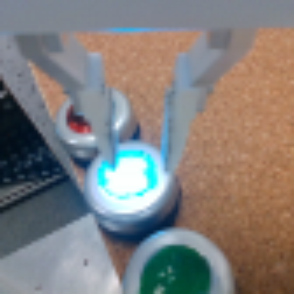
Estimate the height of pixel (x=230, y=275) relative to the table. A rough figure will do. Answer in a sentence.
Its height is 3 cm.
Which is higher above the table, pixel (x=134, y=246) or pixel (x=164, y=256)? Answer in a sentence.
Pixel (x=164, y=256) is higher.
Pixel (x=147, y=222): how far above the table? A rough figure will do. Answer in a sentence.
It's 3 cm up.
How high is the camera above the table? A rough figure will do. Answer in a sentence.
The camera is at 25 cm.
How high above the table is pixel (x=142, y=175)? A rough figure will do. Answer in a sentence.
It's 4 cm up.
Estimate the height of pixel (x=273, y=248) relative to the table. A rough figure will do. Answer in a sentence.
Its height is 0 cm.
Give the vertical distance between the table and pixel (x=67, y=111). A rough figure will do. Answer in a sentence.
It's 4 cm up.
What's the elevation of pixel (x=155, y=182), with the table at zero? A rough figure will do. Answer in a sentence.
It's 4 cm up.
